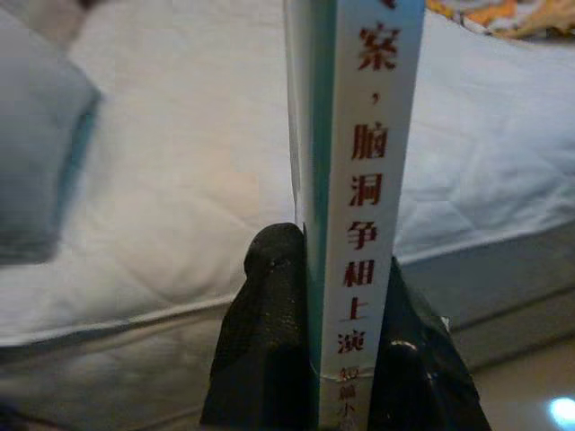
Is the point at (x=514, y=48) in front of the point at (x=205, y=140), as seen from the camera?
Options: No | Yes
No
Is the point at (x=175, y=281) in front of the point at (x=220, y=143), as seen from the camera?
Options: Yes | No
Yes
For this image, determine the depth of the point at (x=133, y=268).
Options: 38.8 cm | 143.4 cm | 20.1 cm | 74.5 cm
38.8 cm
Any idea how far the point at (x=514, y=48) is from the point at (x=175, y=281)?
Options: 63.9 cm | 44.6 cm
63.9 cm
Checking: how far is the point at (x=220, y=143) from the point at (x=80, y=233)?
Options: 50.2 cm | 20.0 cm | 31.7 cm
20.0 cm
